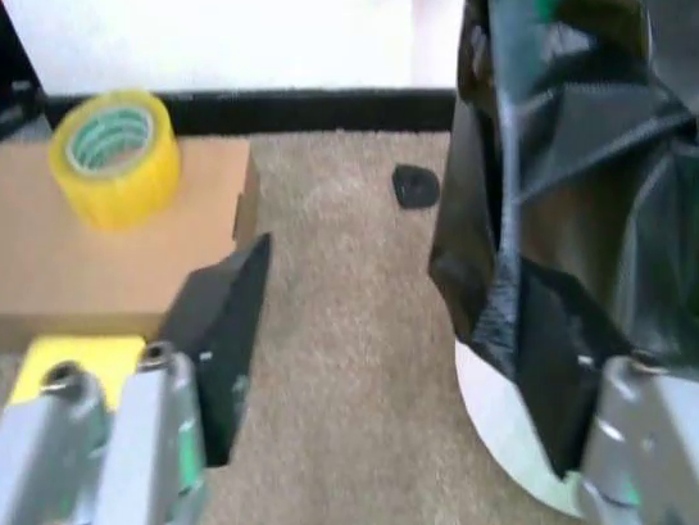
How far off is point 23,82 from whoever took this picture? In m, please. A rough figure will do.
0.57
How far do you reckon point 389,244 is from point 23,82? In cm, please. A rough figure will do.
54
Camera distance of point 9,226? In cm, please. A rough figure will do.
41
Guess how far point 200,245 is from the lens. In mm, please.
408
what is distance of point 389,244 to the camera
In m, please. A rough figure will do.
0.49
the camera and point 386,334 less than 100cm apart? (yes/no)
yes
